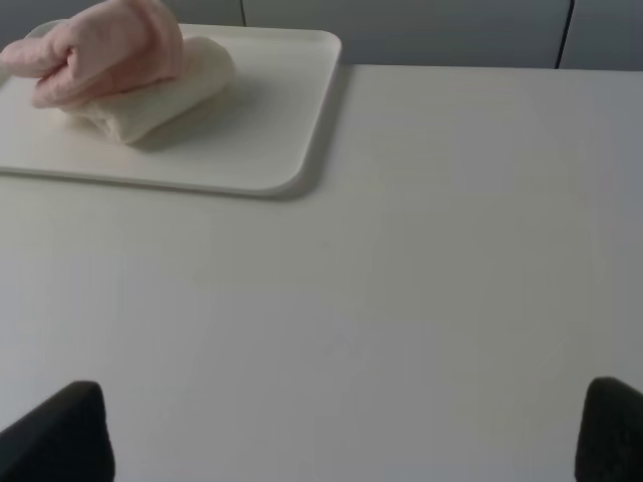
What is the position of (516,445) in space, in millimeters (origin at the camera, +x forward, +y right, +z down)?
(367, 118, 120)

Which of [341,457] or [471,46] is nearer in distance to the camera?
[341,457]

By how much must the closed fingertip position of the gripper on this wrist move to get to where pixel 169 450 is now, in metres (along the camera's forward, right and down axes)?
(0.257, -0.097, 0.096)

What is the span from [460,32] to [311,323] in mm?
436

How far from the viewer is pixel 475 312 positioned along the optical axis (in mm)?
433

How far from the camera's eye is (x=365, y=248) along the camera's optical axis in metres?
0.479

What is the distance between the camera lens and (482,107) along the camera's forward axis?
592 millimetres

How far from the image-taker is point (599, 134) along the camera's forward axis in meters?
0.553

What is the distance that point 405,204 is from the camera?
0.510 m

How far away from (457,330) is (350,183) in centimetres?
17.2

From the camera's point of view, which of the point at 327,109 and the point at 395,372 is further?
the point at 327,109

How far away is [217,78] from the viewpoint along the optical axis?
0.594m

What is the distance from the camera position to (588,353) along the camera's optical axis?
0.405 metres

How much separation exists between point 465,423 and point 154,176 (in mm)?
345

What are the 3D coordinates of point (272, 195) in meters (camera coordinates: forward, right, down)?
(0.527, -0.041, -0.044)

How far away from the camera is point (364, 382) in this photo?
40.1 centimetres

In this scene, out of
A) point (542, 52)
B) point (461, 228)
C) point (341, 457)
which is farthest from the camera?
point (542, 52)

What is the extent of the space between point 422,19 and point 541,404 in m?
0.479

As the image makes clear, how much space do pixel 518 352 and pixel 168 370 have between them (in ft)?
0.779

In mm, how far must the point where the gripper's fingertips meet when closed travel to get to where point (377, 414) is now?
278

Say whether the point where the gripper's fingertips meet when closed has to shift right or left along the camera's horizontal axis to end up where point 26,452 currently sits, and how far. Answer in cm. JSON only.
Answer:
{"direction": "left", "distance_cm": 4.8}

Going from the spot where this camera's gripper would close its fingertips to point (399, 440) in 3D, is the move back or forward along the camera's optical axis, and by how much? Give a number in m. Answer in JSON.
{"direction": "forward", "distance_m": 0.254}

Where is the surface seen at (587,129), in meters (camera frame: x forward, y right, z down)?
(0.560, 0.245, -0.107)

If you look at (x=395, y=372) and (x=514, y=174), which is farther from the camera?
(x=514, y=174)

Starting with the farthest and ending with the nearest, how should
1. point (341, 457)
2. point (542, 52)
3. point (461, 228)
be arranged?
point (542, 52)
point (461, 228)
point (341, 457)

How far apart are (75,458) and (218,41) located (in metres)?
0.667

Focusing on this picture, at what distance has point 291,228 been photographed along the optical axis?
1.638ft
